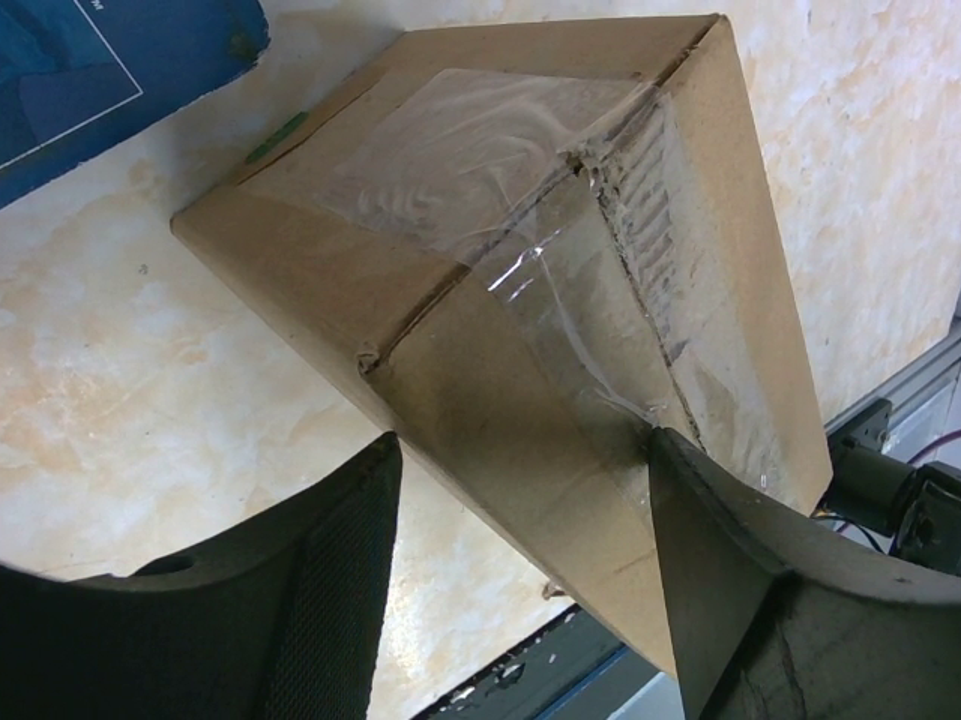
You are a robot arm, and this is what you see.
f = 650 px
The longest visible dimension of the box at x=493, y=236 is 0.195 m.
Judging by eye, the box at x=493, y=236 is 0.103 m from the camera.
